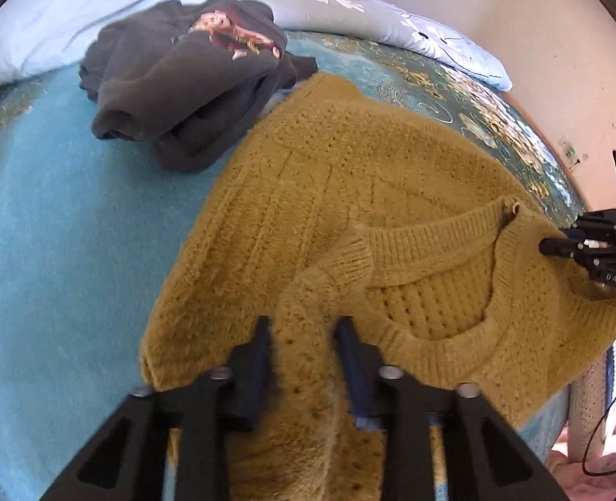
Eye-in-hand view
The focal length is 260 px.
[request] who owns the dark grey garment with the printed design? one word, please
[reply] unknown
[request] Has the mustard sweater at (345, 176) got more than 0.1 m of space between it and the camera? (Y/N)
[reply] Y
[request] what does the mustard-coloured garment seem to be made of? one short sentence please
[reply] it seems to be made of a soft knitted yarn.
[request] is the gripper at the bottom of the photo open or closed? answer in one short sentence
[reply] it's partly open, with a fold of fabric between its fingers.
[request] The surface at (280, 298) and the mustard sweater at (345, 176): distance?
[reply] 0.100 m
